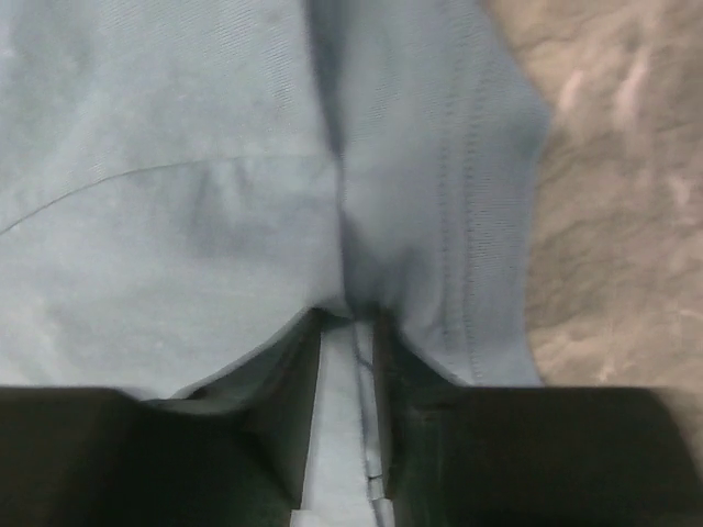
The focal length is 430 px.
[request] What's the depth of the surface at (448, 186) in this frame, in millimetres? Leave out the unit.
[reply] 131
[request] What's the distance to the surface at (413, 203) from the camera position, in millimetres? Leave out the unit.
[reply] 134
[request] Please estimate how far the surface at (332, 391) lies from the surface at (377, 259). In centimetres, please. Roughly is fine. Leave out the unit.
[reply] 6
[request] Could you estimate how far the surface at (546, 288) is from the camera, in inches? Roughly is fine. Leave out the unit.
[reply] 6
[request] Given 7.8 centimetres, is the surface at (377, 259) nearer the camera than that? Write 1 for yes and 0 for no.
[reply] 0
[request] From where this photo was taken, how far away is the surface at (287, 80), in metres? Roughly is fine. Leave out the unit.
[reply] 0.12
